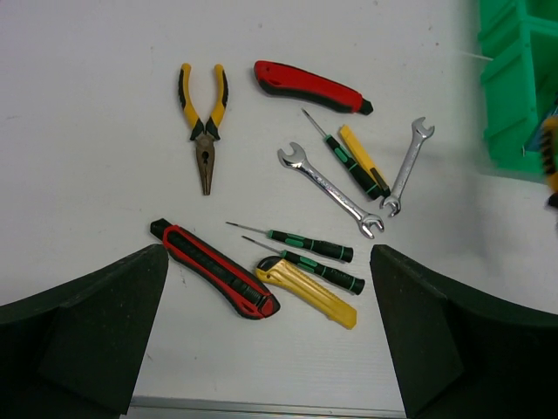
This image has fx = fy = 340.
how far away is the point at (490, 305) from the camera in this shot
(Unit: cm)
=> 8.0cm.
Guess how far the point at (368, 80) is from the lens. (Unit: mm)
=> 456mm.
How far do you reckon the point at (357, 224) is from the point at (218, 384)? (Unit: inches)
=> 9.1in.
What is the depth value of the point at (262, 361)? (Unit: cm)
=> 35.5cm.
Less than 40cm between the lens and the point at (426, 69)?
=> No.
